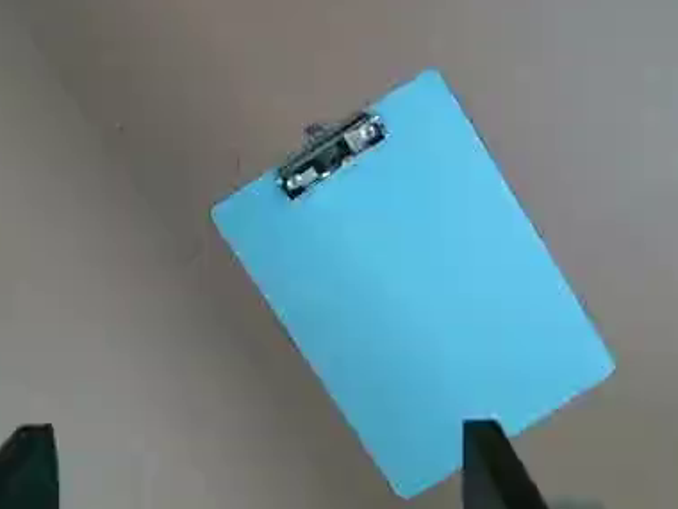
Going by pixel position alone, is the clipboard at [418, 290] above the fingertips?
yes
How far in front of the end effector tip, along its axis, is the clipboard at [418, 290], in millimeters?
425 mm
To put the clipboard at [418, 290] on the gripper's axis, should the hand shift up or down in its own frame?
down
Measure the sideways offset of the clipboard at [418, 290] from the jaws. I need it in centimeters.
right by 10.4 cm
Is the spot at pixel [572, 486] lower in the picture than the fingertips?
yes
